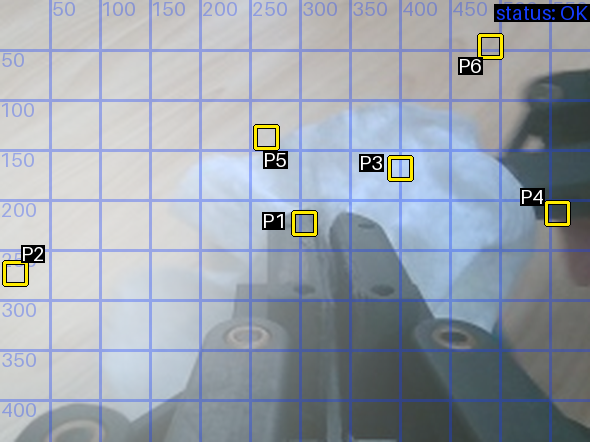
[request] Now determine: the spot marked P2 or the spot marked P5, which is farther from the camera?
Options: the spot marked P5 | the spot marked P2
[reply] the spot marked P5
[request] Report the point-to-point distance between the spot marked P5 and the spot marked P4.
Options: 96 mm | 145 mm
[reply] 145 mm
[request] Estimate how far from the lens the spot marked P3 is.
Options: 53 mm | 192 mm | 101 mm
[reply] 101 mm
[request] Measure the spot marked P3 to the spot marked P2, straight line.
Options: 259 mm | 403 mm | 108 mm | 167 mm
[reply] 167 mm
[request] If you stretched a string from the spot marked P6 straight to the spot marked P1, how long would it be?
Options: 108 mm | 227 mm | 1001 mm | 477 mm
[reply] 227 mm
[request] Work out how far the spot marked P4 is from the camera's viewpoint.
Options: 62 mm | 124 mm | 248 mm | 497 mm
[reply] 124 mm
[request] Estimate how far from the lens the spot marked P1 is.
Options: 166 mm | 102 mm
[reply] 102 mm
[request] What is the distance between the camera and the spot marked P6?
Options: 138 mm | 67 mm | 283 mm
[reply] 283 mm
